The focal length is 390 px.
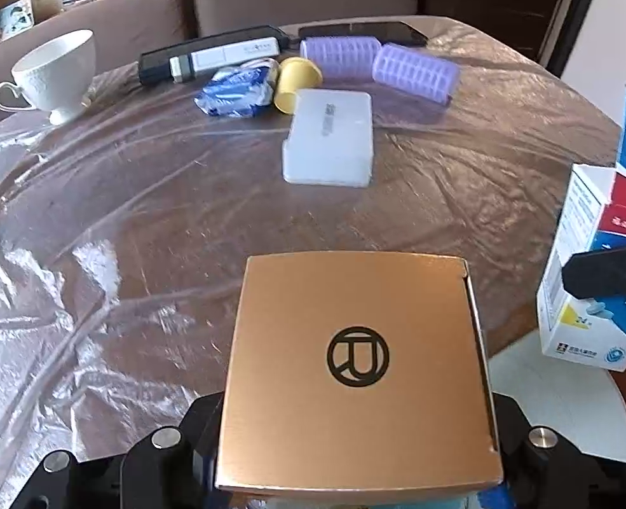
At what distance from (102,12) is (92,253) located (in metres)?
1.21

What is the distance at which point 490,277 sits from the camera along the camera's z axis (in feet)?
0.66

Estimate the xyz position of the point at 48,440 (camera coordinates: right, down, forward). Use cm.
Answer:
(-12.7, 8.4, 13.6)

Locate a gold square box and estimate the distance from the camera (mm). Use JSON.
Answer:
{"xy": [359, 371], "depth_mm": 68}

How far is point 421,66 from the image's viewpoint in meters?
0.29

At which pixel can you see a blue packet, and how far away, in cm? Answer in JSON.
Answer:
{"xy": [235, 94], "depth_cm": 25.8}

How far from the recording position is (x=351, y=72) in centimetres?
31.0

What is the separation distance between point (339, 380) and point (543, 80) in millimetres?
469

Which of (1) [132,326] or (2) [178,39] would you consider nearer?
(1) [132,326]

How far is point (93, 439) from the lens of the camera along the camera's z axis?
5.50 inches

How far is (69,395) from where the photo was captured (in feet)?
0.50

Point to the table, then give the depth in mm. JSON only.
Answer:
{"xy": [102, 250], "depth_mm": 204}

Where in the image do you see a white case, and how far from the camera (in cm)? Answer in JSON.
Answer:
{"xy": [330, 145], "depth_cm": 22.3}

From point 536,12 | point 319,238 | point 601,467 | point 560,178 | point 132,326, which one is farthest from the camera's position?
point 536,12

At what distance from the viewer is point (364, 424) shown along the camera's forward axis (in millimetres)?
62

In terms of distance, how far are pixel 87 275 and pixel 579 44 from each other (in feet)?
4.17

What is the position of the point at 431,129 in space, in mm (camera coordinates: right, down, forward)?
(91, -99, 284)

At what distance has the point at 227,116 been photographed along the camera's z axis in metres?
0.29

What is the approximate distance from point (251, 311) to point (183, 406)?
0.10 m

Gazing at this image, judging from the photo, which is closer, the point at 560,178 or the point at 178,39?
the point at 560,178

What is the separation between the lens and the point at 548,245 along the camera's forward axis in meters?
0.22

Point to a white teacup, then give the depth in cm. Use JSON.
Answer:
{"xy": [57, 72], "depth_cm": 24.2}

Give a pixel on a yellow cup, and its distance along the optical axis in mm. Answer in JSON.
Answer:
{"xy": [295, 81], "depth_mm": 271}
